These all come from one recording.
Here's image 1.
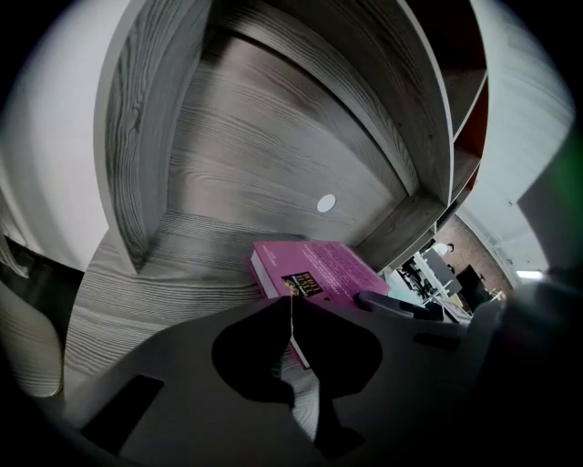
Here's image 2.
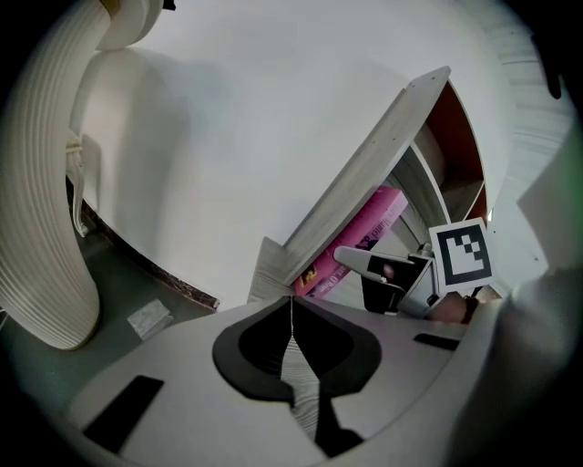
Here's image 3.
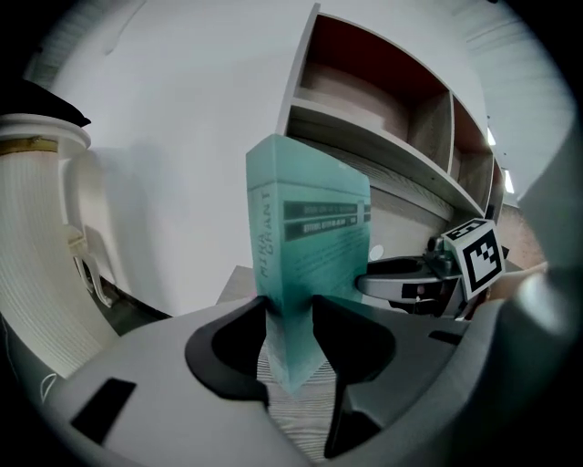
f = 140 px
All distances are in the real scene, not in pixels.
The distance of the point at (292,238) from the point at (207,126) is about 34.1 cm.
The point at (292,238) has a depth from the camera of 8.6 cm.
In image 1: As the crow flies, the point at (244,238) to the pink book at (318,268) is 14.7 cm.
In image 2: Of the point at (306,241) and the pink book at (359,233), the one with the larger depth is the point at (306,241).
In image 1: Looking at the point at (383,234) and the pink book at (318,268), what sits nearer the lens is the pink book at (318,268).
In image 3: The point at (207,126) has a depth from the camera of 23.6 cm.
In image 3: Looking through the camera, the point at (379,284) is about 14.3 cm away.
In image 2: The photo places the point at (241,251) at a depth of 38.5 cm.
